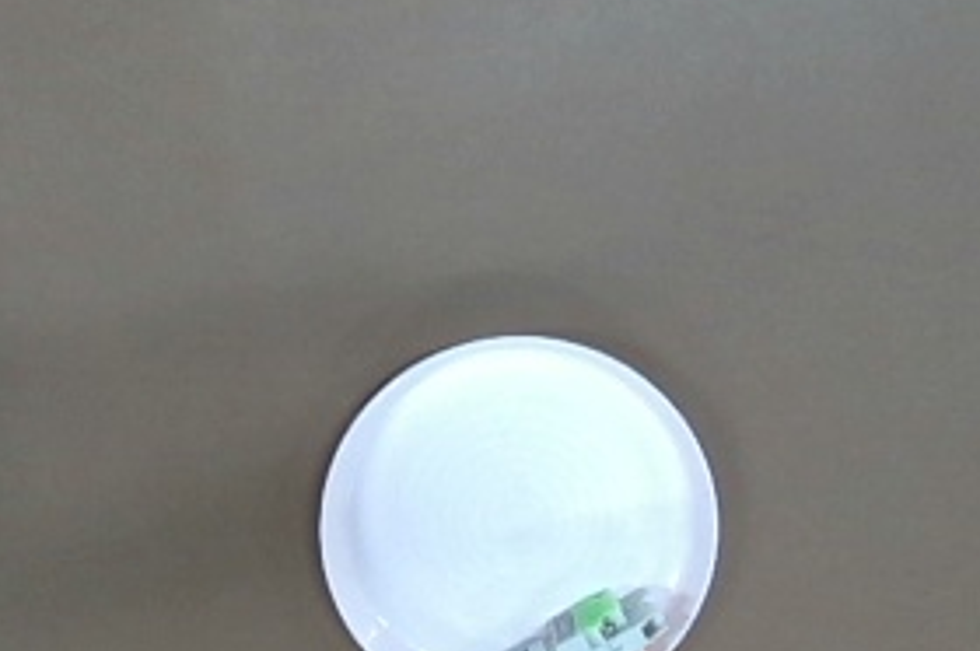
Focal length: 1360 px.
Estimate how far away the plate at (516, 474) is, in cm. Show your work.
Real span ≈ 18.4 cm
Opposite edges: (323, 528), (715, 528)
Span in pixels = 715 - 323 = 392 px
Depth = focal length · real span / span in pixels = 1360 · 18.4 / 392 = 63.8 cm
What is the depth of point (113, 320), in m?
0.637
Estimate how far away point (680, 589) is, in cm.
63.9
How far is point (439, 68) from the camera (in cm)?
61.9
